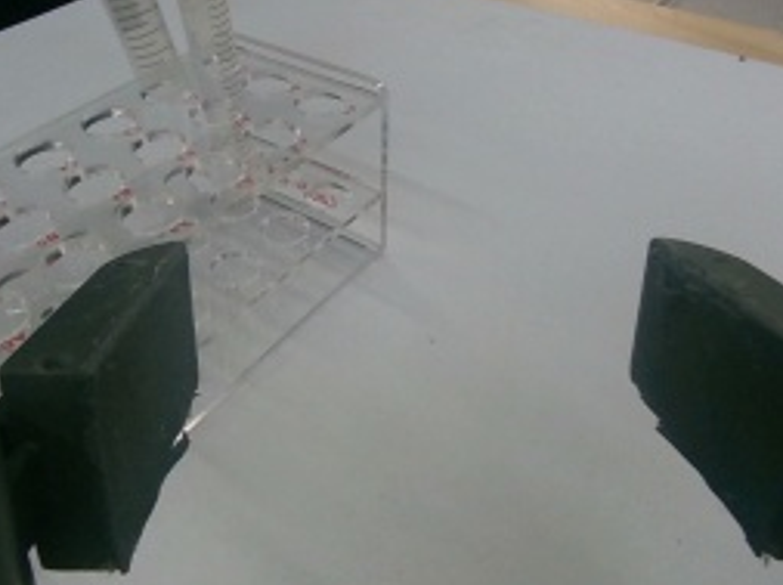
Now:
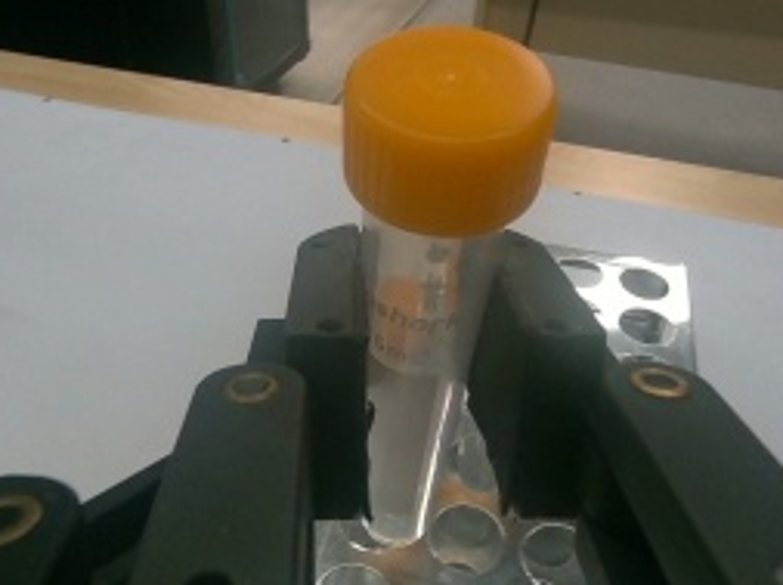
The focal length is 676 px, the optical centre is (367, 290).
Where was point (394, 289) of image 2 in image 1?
moved
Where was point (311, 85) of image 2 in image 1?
hidden
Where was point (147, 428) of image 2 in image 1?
hidden
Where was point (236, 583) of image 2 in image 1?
on the gripper
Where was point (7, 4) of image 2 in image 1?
out of view
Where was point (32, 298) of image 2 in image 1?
[490, 196]
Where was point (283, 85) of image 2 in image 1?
hidden
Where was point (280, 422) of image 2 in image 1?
on the gripper
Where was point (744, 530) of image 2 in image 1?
on the gripper
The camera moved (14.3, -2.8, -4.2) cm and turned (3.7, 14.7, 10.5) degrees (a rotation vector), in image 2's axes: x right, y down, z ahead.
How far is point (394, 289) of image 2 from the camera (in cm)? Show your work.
Same point in image 1: it moved, so can't triangulate
Depth ≈ 8.3 cm
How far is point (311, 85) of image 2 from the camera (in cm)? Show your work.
Same point in image 1: hidden, so can't triangulate
Depth ≈ 214.1 cm
